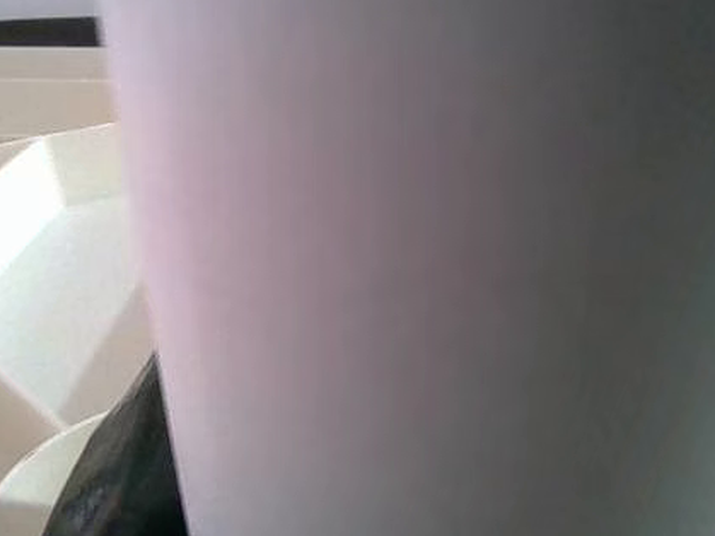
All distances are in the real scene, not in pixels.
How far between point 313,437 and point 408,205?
0.075 ft

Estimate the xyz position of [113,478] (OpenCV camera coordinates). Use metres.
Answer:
(-0.022, 0.019, 0.063)

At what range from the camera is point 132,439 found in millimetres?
65

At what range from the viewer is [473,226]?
4.7 cm

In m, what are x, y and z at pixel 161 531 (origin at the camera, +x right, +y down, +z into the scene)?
(-0.017, 0.023, 0.062)

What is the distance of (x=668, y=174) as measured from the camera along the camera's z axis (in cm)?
4.5

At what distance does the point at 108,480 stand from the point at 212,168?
0.031m

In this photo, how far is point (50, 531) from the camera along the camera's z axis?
0.062m

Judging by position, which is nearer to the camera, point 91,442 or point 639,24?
point 639,24

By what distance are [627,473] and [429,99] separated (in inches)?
1.36

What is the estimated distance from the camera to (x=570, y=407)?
5.4 cm

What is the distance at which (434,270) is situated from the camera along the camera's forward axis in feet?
0.161

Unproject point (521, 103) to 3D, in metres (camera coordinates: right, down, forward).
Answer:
(0.010, -0.010, 0.043)

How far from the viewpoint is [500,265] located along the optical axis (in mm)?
48

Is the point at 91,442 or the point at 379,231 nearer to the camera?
the point at 379,231

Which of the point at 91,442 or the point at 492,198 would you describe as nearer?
the point at 492,198

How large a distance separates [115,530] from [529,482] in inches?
1.39

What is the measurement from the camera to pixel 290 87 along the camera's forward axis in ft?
0.152

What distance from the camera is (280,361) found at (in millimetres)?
57
